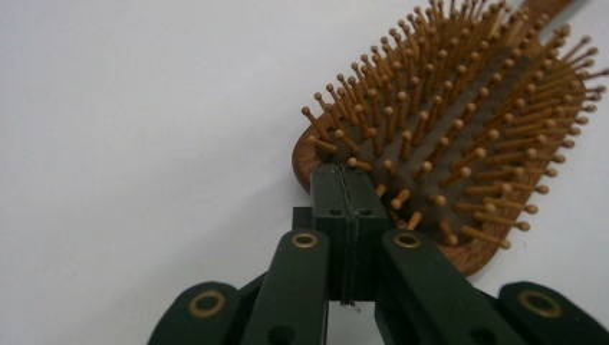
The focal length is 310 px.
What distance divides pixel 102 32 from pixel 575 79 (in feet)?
0.807

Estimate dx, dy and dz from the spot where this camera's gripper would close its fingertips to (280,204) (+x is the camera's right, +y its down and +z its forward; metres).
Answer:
(-0.020, 0.006, 0.017)

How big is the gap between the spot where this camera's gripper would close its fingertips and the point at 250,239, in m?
0.038

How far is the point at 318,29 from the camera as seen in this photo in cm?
18.9

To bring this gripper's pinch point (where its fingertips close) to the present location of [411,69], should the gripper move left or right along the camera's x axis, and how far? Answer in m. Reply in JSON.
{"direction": "right", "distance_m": 0.028}

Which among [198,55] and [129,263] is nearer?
[129,263]

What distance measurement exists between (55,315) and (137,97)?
4.21 inches

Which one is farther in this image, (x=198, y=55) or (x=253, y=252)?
(x=198, y=55)

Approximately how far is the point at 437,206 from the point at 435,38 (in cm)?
6.8

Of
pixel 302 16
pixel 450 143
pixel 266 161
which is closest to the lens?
pixel 450 143

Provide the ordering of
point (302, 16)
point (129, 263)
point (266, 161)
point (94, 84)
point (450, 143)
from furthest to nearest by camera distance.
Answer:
point (302, 16), point (94, 84), point (266, 161), point (129, 263), point (450, 143)

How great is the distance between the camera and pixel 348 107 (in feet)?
0.357

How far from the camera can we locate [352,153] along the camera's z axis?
0.105 meters

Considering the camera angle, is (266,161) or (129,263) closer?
(129,263)

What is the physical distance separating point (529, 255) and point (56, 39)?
27.8cm

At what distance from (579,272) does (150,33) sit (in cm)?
24.6

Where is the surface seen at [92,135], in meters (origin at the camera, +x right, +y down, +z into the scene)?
(-0.105, -0.018, 0.153)

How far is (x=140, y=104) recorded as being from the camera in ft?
0.535

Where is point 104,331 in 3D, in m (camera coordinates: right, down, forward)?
(-0.070, 0.056, 0.108)

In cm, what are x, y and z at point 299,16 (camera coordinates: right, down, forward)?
(-0.4, -9.9, 19.6)

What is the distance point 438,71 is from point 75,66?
197 mm

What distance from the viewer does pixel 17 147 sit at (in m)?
0.152

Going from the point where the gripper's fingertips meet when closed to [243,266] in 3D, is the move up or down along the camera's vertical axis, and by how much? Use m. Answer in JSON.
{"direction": "down", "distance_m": 0.028}

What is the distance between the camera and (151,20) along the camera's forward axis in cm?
20.0

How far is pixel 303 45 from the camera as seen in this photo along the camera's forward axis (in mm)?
182

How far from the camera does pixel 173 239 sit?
12.5cm

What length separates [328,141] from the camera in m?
0.112
